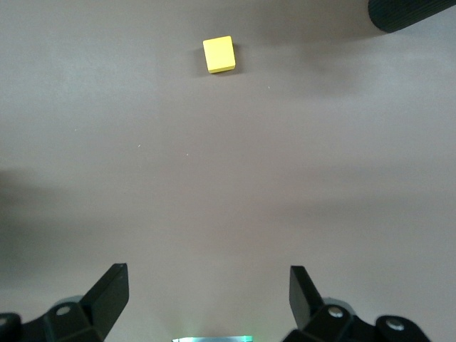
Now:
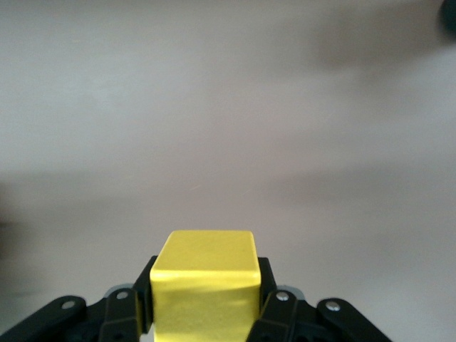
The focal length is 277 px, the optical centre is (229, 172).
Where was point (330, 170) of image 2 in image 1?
[264, 143]
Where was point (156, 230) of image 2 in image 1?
[94, 186]
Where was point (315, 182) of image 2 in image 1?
[249, 153]
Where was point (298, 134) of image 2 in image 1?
[235, 105]
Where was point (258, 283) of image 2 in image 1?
moved
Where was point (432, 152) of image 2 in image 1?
[357, 135]
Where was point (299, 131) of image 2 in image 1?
[236, 103]
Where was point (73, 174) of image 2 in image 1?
[15, 123]
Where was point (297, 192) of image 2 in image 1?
[231, 162]
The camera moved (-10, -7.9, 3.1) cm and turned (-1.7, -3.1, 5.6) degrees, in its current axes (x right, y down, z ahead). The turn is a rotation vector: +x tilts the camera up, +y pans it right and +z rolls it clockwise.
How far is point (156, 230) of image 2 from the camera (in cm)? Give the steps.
Match in image 1: (94, 186)
Lens distortion: small
With the camera's turn undone = (94, 186) rotated by (1.7, 3.1, -5.6) degrees = (114, 190)
Shift in x = 114 - 156 = -42 px
Pixels from centre = 114 - 229 = -115 px
Depth = (focal length · move right - pixels from centre · move ahead) / shift = (277 · (-10) - (-115) · 3.1) / (-42) = (-2770 - (-356.5)) / (-42) = -2413.5 / (-42) = 57.5 cm
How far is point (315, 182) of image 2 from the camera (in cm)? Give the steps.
Match in image 1: (249, 153)
Lens distortion: small
With the camera's turn undone = (249, 153) rotated by (1.7, 3.1, -5.6) degrees = (262, 142)
Shift in x = 262 - 315 = -53 px
Pixels from centre = 262 - 229 = 33 px
Depth = (focal length · move right - pixels from centre · move ahead) / shift = (277 · (-10) - 33 · 3.1) / (-53) = (-2770 - 102.3) / (-53) = -2872.3 / (-53) = 54.2 cm
